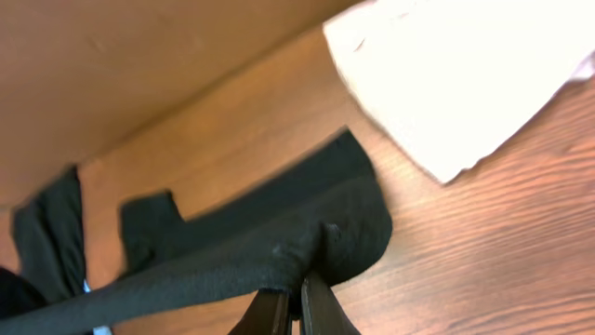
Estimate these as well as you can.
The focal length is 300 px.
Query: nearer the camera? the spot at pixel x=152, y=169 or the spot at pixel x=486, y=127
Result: the spot at pixel x=486, y=127
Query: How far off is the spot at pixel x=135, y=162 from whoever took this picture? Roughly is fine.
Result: 715 mm
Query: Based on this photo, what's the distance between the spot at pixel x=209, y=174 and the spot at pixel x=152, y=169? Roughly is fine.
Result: 167 mm
